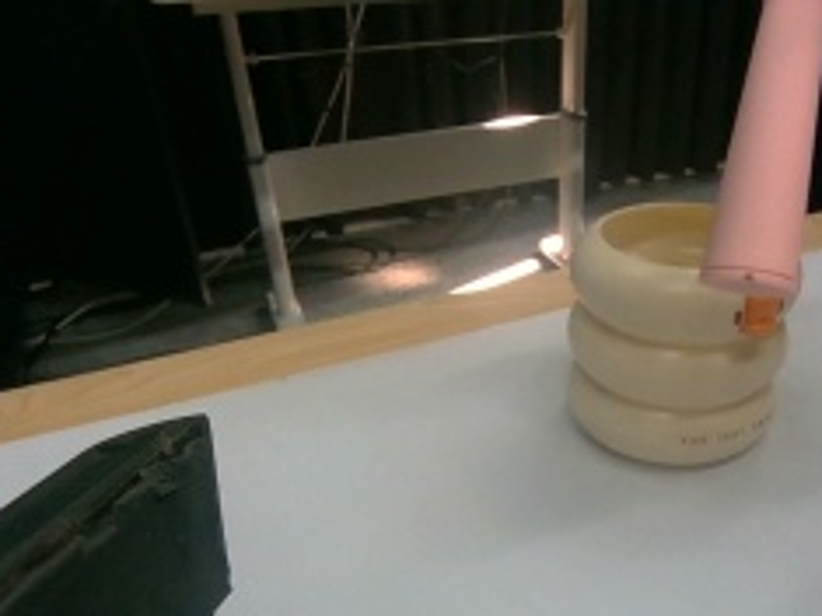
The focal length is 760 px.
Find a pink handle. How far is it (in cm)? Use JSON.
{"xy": [753, 253], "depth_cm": 23.5}
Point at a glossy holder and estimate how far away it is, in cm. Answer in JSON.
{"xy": [676, 341], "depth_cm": 31.5}
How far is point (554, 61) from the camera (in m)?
2.00
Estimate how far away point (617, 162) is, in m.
2.42
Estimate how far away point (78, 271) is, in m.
1.77
